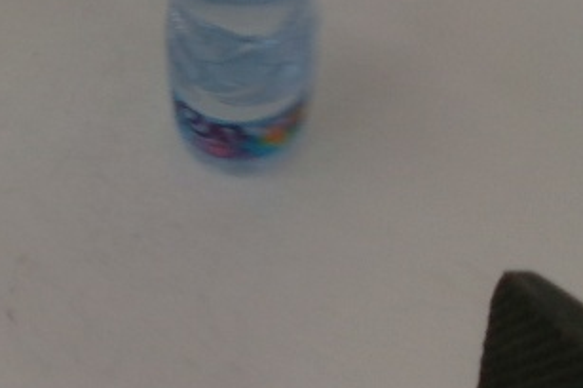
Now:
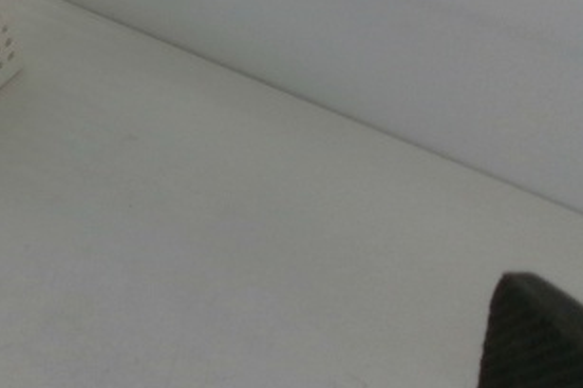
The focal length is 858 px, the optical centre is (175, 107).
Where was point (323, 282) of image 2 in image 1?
[451, 127]
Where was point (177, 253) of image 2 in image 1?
hidden
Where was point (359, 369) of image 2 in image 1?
[498, 259]
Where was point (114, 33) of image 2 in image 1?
out of view
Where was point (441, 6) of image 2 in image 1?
out of view
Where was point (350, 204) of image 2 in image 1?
[496, 13]
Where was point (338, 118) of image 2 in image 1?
out of view
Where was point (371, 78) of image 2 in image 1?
out of view
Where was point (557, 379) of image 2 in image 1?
on the gripper
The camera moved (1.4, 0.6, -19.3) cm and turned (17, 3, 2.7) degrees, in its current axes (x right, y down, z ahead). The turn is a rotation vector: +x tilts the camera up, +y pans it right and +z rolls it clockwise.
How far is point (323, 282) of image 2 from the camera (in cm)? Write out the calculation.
Match in image 1: (451, 127)
Lens distortion: small
With the camera's turn undone = (451, 127) rotated by (-17, -3, -2.7) degrees = (421, 376)
Disparity in x = 421 − 323 = 98 px
Pixels from centre = 421 − 175 = 246 px
Depth = (focal length × move right − pixels from centre × move ahead) / disparity = (858 × 1.4 − 246 × (-19.3)) / 98 = (1201.2 − (-4747.8)) / 98 = 5949 / 98 = 60.7 cm
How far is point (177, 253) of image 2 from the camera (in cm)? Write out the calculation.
Match in image 1: hidden, so can't triangulate
Depth by eye ≈ 63.0 cm
